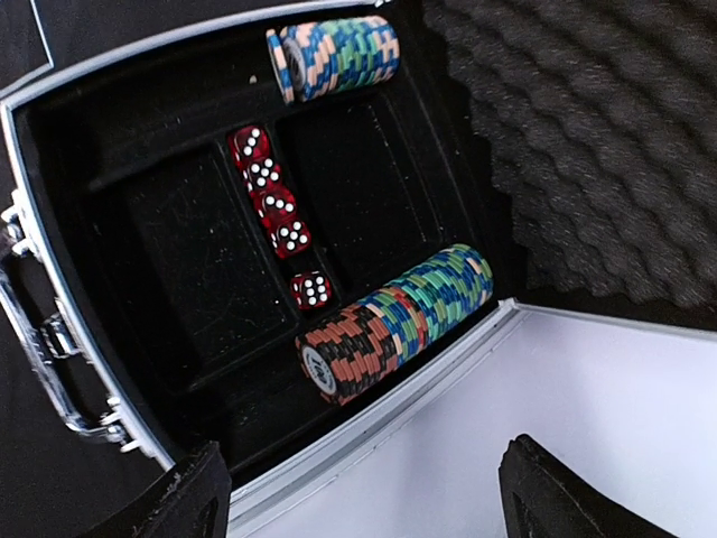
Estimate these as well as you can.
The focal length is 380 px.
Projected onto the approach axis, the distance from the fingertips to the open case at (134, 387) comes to 3.2 centimeters.
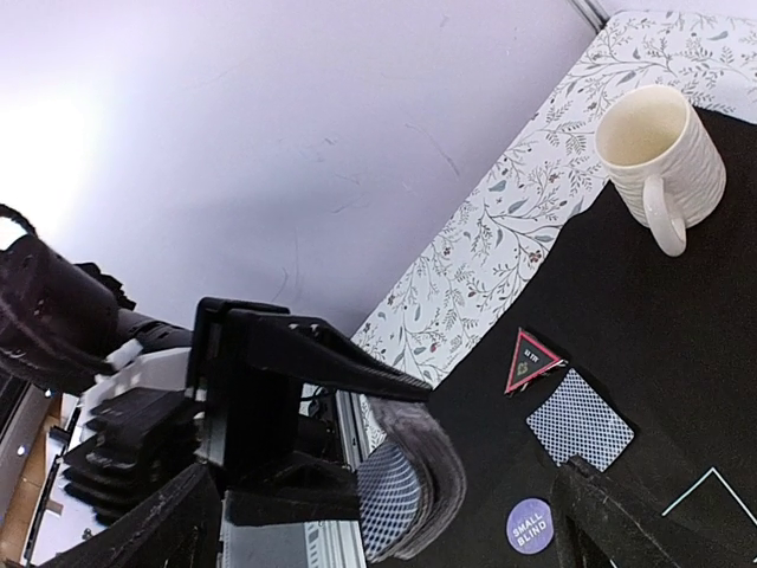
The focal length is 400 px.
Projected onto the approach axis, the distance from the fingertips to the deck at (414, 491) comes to 1.5 centimeters.
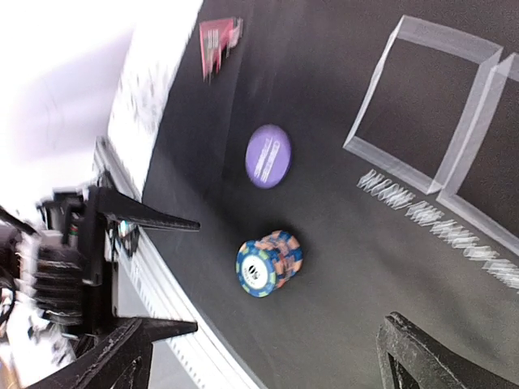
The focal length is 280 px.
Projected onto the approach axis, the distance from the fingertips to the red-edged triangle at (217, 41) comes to 25.2 centimeters.
